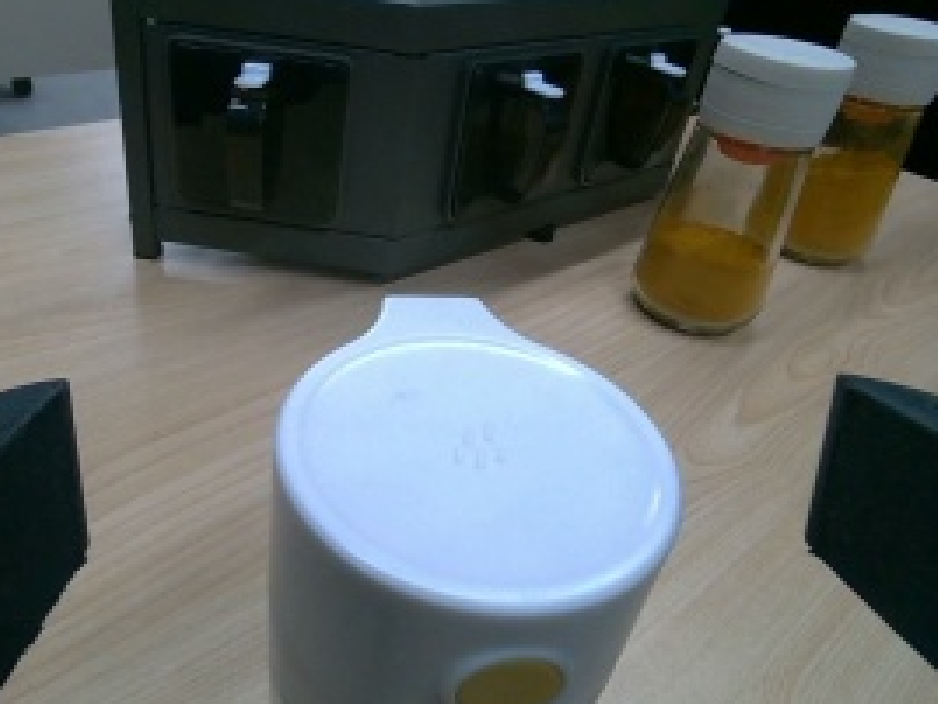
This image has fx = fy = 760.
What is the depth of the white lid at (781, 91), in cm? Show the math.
Physical span ≈ 5.6 cm
Edges: (712, 72), (836, 107)
Span in the image = √((836 − 712)² + (107 − 72)²) = 129 px
Depth = focal length × physical span / span in the image = 760 × 5.6 / 129 = 33.0 cm
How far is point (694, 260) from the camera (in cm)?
38.4
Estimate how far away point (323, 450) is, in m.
0.117
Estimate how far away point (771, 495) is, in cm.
30.6
